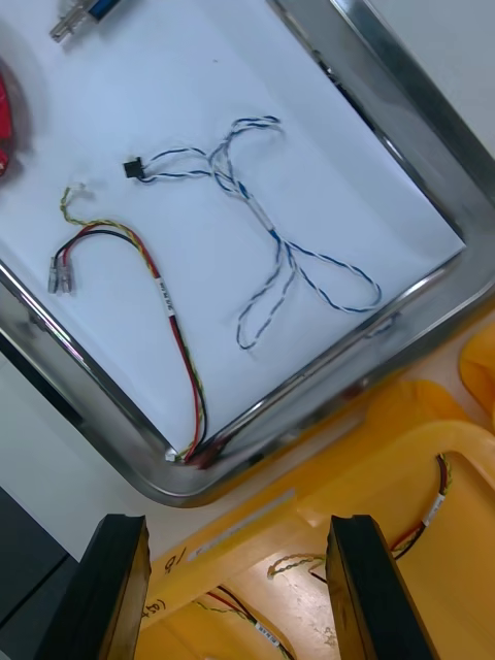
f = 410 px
shallower of the spot at 472,539 and the spot at 308,92: the spot at 308,92
the spot at 452,70 depth value: 0.19 meters
the spot at 56,393 depth: 0.24 meters
the spot at 179,106 z-depth: 0.21 meters
3D distance between the spot at 472,539 and the spot at 308,92: 0.28 meters
distance the spot at 452,70 to the spot at 56,393: 0.27 meters
